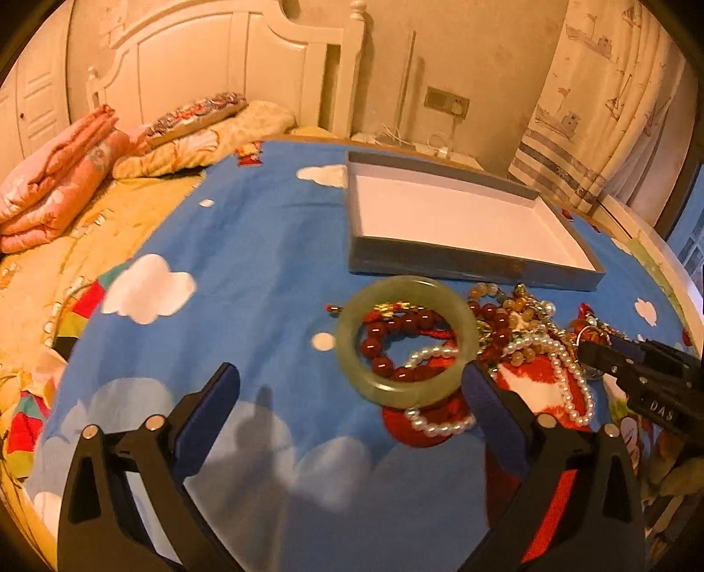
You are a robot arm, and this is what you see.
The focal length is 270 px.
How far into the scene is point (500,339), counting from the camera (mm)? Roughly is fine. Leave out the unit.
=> 146
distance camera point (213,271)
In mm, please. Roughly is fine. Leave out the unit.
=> 178
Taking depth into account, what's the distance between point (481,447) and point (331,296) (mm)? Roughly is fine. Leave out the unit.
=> 133
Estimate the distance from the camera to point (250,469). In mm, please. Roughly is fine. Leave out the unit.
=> 100
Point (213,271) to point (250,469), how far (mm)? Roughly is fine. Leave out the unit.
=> 136
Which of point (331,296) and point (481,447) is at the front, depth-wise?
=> point (481,447)
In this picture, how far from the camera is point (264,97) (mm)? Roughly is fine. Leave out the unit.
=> 842
